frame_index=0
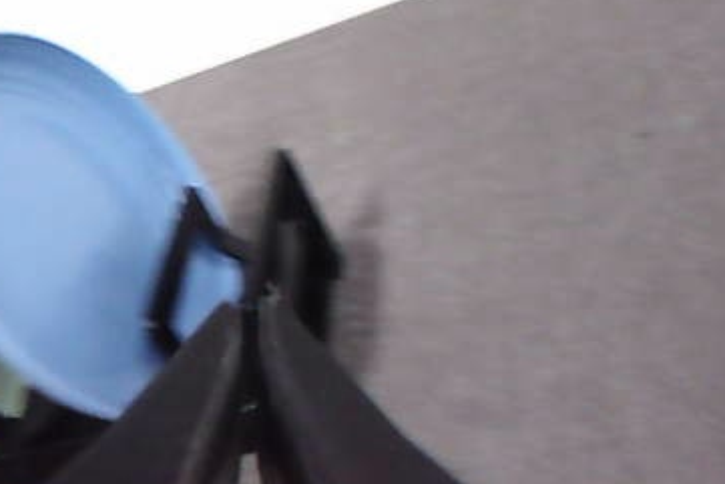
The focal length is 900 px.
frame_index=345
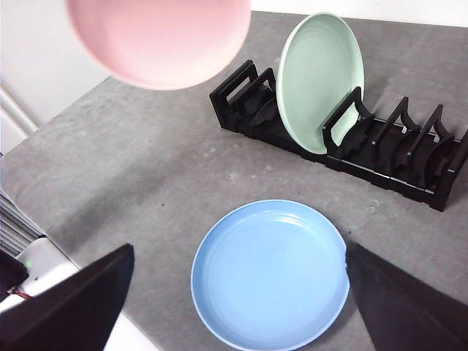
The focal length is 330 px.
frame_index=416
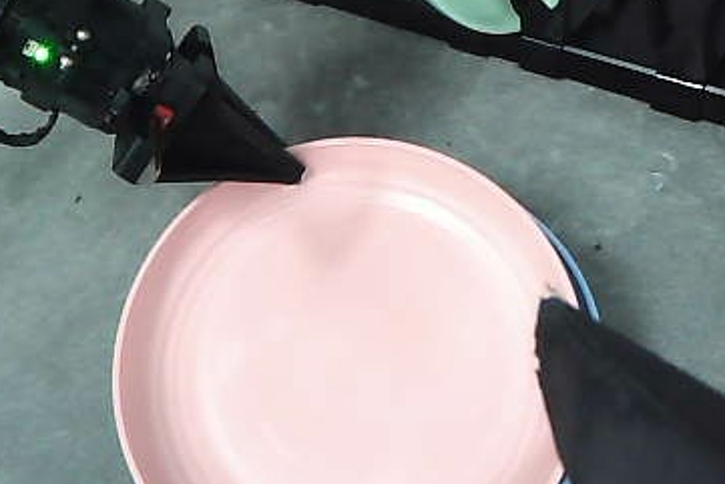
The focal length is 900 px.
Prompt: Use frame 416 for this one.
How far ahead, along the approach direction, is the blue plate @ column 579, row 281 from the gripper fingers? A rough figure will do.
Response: 24 centimetres

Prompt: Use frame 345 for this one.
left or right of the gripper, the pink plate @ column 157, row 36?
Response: Left

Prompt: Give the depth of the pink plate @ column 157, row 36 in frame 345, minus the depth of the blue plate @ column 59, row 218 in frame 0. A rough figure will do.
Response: -6 centimetres

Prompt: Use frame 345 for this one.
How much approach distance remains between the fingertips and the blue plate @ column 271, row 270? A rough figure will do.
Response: 25 centimetres

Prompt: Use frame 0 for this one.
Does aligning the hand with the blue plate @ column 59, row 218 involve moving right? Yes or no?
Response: No

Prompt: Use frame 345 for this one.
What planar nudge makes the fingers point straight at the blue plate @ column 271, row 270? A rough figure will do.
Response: Right: 4 centimetres / down: 20 centimetres

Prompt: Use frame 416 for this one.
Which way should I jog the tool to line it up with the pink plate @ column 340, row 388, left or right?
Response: Right

